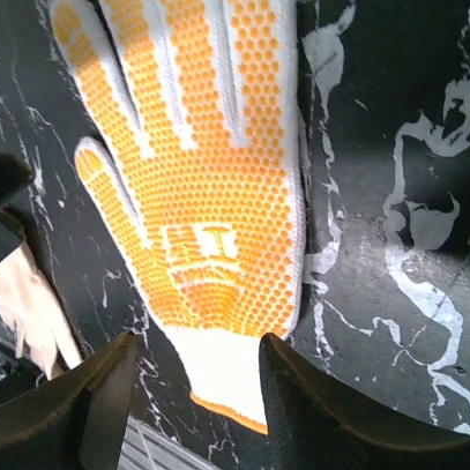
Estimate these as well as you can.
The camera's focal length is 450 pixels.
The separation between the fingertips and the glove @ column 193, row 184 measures 3.1 in.
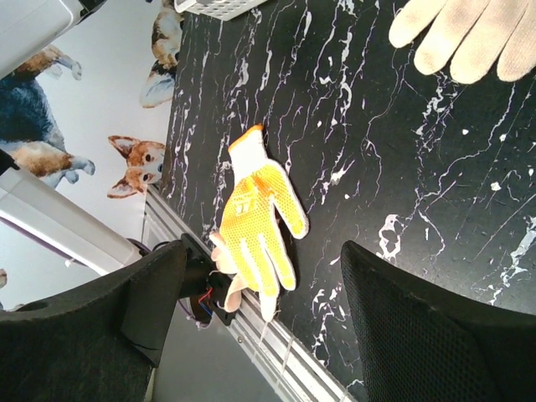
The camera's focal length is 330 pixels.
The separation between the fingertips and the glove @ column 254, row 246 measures 11.2 in.
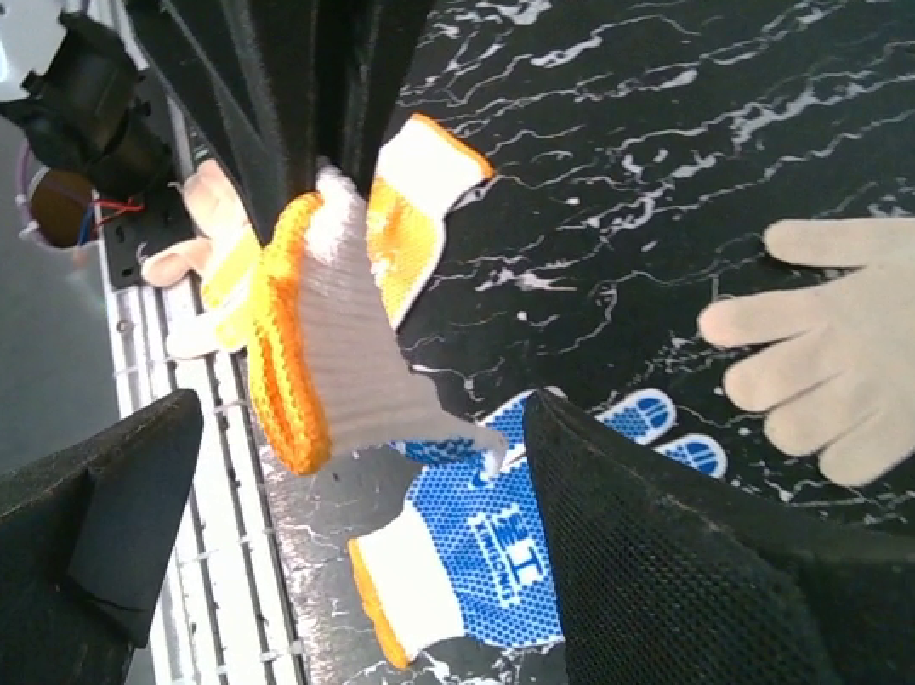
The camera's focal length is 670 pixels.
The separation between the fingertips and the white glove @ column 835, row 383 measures 14.1 in.
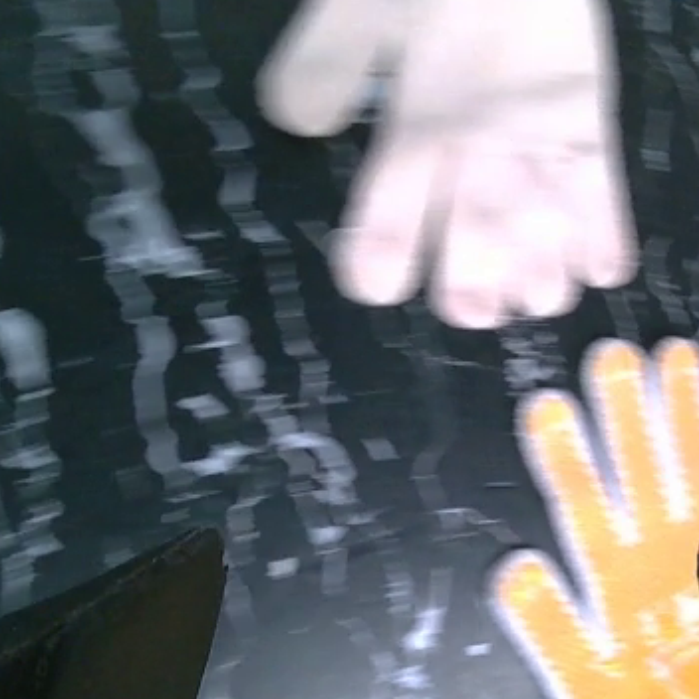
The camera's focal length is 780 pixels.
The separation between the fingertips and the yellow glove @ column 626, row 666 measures 9.2 in.
